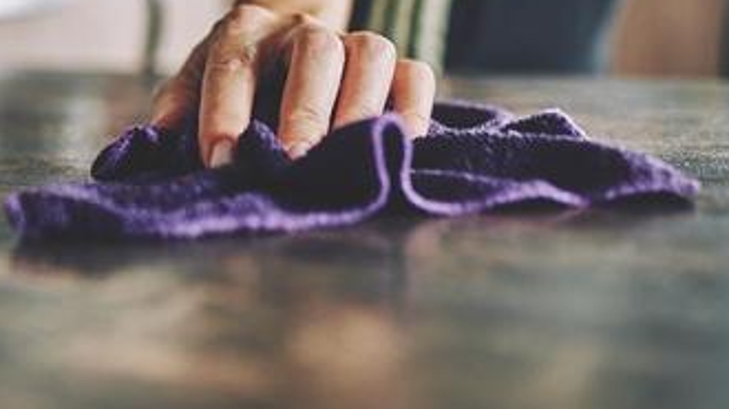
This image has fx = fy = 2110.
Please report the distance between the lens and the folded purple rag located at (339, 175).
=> 75.5 cm
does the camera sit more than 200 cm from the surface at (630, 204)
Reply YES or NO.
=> NO
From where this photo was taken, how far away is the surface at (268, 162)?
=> 76.9 cm
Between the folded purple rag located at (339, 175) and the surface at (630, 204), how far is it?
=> 10.9 cm
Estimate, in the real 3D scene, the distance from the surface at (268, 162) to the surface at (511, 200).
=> 8.9 cm
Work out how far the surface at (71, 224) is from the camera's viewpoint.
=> 73.3 cm
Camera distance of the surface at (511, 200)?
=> 76.0 cm
